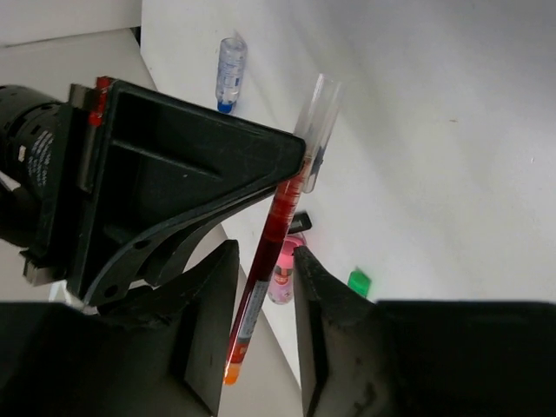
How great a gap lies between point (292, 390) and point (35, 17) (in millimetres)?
939

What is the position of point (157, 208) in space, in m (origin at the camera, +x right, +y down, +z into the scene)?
(-0.052, -0.002, 0.148)

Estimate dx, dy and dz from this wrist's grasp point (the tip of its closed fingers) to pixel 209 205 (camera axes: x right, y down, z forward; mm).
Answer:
(-21, -19, -13)

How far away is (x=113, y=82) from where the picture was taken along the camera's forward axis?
0.135 meters

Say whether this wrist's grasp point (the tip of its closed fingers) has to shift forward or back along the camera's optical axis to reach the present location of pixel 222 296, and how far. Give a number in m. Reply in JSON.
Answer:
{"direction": "back", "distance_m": 0.037}

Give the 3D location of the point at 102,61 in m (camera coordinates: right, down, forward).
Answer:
(-0.404, -0.347, 0.779)

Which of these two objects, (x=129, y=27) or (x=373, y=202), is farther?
(x=129, y=27)

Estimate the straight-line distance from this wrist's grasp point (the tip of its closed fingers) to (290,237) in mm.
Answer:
341

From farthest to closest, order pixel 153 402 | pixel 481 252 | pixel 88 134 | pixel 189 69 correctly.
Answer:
1. pixel 189 69
2. pixel 481 252
3. pixel 88 134
4. pixel 153 402

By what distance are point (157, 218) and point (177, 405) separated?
9.0cm

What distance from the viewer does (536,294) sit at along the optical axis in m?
0.243

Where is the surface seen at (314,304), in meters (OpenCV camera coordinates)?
(0.008, 0.022, 0.080)

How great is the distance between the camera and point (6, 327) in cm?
3.3

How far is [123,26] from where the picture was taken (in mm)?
809

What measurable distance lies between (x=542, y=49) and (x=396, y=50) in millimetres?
99

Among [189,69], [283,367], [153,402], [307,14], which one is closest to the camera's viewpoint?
[153,402]

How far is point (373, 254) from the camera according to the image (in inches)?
14.74

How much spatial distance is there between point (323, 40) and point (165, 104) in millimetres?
239

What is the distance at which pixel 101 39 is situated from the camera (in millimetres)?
791

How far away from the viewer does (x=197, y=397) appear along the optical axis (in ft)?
0.270

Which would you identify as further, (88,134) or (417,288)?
(417,288)

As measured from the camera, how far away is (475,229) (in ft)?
0.866

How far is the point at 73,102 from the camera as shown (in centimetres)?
13.8

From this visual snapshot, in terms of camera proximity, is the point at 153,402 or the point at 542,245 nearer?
the point at 153,402

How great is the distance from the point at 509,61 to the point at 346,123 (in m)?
0.151

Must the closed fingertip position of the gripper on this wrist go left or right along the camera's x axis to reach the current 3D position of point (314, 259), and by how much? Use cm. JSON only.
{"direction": "right", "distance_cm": 1.9}

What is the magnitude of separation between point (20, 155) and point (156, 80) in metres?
0.684
